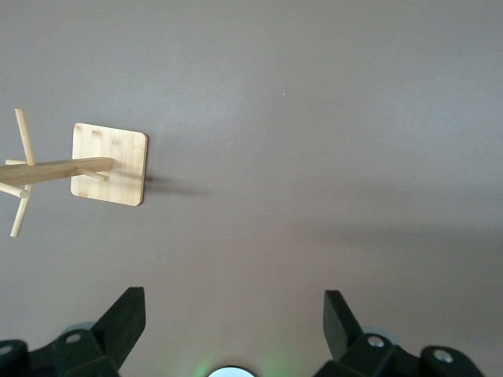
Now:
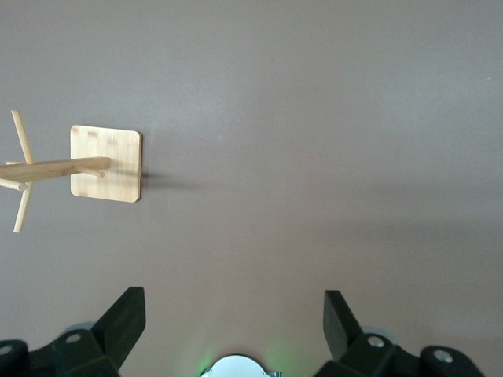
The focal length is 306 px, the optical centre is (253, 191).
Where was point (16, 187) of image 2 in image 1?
[17, 194]
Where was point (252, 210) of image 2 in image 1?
[257, 220]
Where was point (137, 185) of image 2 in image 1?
[140, 188]
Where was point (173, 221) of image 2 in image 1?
[175, 227]
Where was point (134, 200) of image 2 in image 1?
[136, 204]
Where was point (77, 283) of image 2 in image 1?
[72, 285]
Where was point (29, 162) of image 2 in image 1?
[30, 163]
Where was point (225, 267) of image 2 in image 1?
[227, 276]
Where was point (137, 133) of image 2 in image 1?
[143, 135]
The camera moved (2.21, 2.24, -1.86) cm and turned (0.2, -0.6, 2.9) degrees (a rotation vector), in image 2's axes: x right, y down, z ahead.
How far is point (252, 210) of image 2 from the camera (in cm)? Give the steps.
In image 1: (257, 220)
Lens distortion: small
Without the rotation = (257, 220) rotated by (-0.2, 0.6, -2.9) degrees = (262, 221)
Disparity in y = 221 - 210 = 11 px
Pixels from centre = 221 - 191 = 30 px
Depth = (focal length * move down - pixels from centre * move ahead) / disparity = (306 * 2.24 - 30 * (-1.86)) / 11 = (685.44 - (-55.8)) / 11 = 741.24 / 11 = 67.4 cm
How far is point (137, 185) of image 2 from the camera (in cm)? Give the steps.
In image 1: (140, 188)
Lens distortion: small
Without the rotation = (140, 188) rotated by (-0.2, 0.6, -2.9) degrees = (144, 195)
Disparity in y = 195 - 185 = 10 px
Pixels from centre = 195 - 191 = 4 px
Depth = (focal length * move down - pixels from centre * move ahead) / disparity = (306 * 2.24 - 4 * (-1.86)) / 10 = (685.44 - (-7.44)) / 10 = 692.88 / 10 = 69.3 cm
